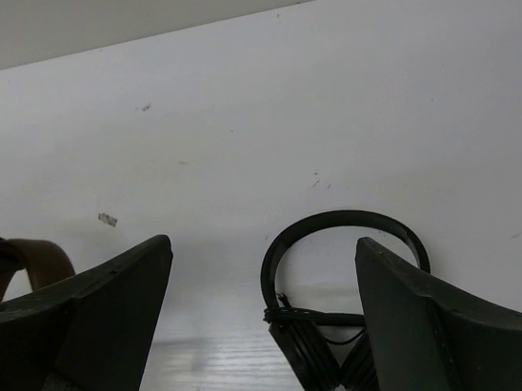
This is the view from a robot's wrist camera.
Q: What's the along-axis gap between the gripper tips and the small all-black headphone?
A: about 1.1 inches
Q: How should I move, left or right, to get my gripper in line with the small all-black headphone?
A: right
